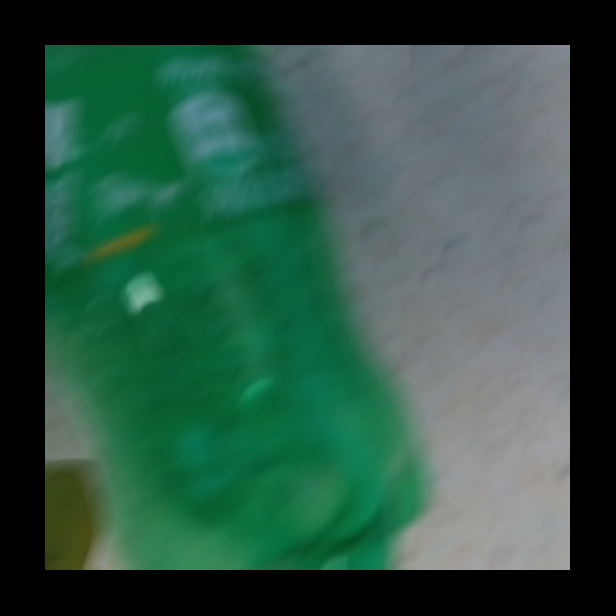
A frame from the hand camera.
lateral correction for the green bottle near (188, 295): Left
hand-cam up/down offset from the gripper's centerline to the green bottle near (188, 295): Up: 3 cm
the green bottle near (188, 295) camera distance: 10 cm
